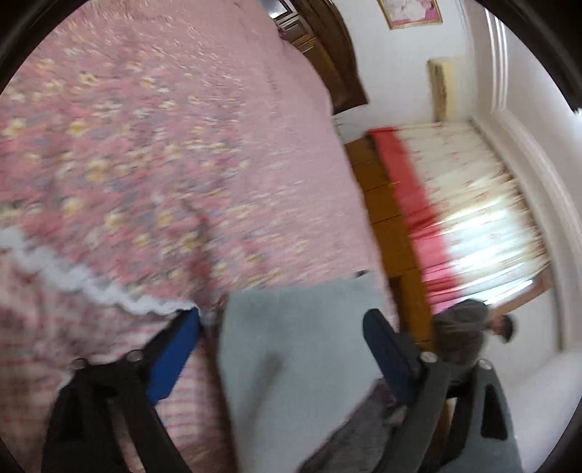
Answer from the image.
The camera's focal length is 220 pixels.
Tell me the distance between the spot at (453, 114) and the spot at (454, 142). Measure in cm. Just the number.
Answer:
38.0
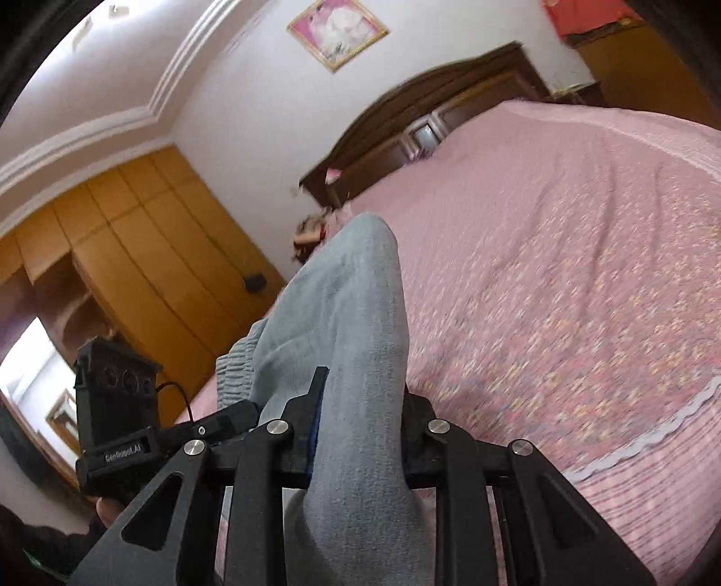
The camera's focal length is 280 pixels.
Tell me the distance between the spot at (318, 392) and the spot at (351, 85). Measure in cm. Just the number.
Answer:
233.9
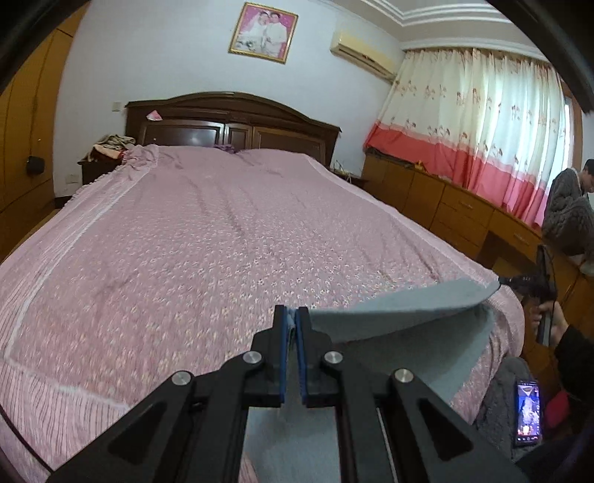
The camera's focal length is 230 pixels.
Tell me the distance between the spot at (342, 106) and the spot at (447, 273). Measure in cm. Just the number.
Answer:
224.9
